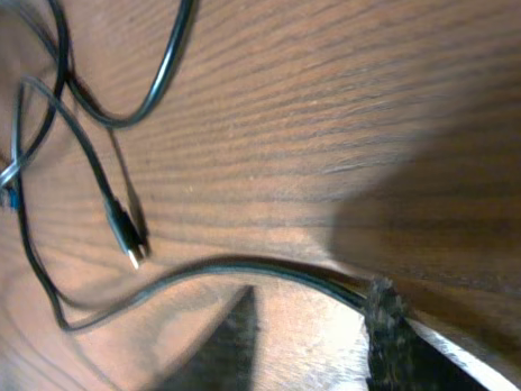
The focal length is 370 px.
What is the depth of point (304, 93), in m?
0.115
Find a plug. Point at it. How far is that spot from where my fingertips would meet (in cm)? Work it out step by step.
Where the fingertips would meet: at (303, 321), depth: about 9.5 cm
Plug: at (126, 234), depth: about 17.1 cm
Forward = object depth - fingertip depth = 17.1 - 9.5 = 7.6 cm
Right of the fingertips: about -8.4 cm
Down from the fingertips: about -1.3 cm
Distance = sqrt(forward^2 + right^2 + down^2) = sqrt(7.6^2 + (-8.4)^2 + (-1.3)^2) = 11.4 cm
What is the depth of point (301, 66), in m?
0.115
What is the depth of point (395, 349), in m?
0.073
